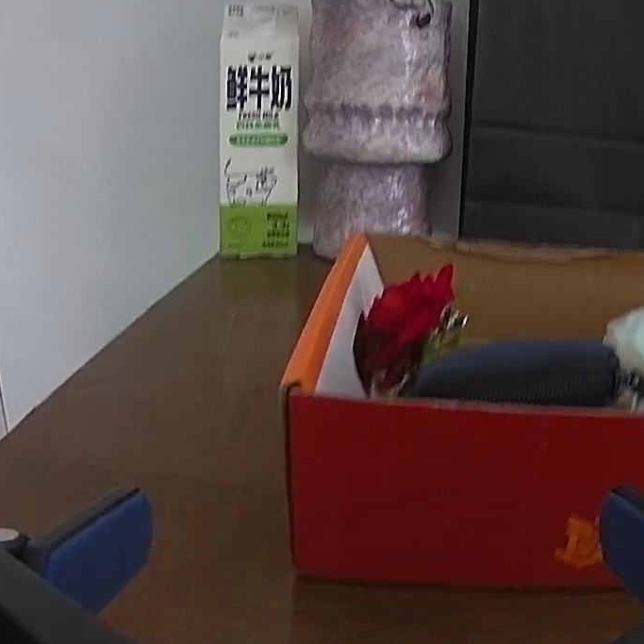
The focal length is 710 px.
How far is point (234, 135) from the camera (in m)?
0.611
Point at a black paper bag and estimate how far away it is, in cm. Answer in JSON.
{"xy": [610, 39], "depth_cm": 55.1}
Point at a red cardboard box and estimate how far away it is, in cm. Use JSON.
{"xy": [448, 494], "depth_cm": 20.7}
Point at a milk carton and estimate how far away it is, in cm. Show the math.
Pixel: (259, 39)
Endpoints: (221, 130), (297, 131)
Size in pixels = √((297 - 221)² + (131 - 130)²) = 76 px
Actual size ≈ 6.9 cm
Depth = focal length × actual size / size in pixels = 710 × 6.9 / 76 = 64.5 cm
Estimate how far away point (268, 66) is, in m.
0.598
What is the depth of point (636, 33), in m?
0.546
